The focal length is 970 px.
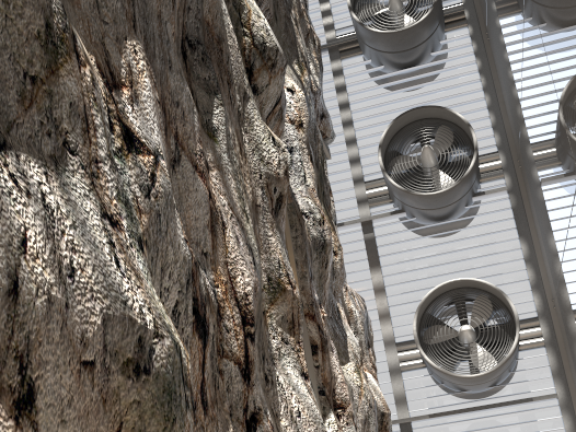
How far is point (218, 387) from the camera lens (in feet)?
18.2

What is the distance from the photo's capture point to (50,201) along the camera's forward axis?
3.40 metres

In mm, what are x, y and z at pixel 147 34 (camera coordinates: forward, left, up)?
(5449, 788, 1015)

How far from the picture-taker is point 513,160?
17.5 m

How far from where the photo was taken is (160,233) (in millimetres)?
4686

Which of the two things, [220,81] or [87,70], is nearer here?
[87,70]

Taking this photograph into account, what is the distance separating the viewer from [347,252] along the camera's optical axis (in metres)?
17.8

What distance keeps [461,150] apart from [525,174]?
1.11 m

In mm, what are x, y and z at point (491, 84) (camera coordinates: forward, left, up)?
(18045, -3598, 2330)

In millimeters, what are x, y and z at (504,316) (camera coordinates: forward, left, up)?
(15699, -3391, -1601)

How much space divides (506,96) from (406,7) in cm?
285

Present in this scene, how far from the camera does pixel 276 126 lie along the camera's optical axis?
985cm

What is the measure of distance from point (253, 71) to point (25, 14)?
5421 mm

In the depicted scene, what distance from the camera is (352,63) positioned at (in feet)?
62.1

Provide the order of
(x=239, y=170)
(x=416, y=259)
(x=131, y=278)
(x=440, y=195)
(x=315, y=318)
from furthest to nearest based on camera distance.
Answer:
(x=416, y=259) > (x=440, y=195) > (x=315, y=318) > (x=239, y=170) > (x=131, y=278)

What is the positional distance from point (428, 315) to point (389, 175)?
2.46 metres

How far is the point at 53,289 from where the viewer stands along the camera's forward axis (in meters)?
3.07

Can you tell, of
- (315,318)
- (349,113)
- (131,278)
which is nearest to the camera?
(131,278)

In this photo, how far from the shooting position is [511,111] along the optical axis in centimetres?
1664

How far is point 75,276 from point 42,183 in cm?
37

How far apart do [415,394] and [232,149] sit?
10.5 m

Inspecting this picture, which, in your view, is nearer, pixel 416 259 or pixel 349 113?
pixel 416 259

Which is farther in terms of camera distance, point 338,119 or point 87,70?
point 338,119
